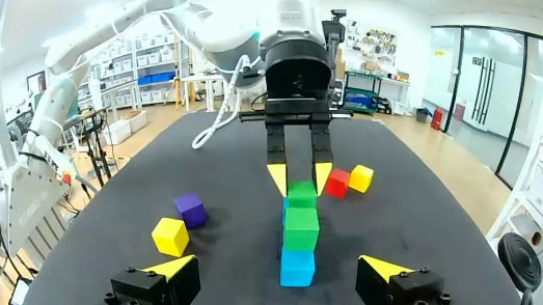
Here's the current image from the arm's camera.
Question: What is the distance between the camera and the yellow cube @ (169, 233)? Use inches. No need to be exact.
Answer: Around 8 inches.

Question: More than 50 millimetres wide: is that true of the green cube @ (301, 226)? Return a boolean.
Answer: false

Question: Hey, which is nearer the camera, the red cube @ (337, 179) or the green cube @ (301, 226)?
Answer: The closer one is the green cube.

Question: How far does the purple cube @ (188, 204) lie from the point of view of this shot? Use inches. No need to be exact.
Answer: Its depth is about 10 inches.

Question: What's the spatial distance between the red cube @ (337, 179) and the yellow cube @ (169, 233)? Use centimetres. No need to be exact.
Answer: Approximately 24 centimetres.

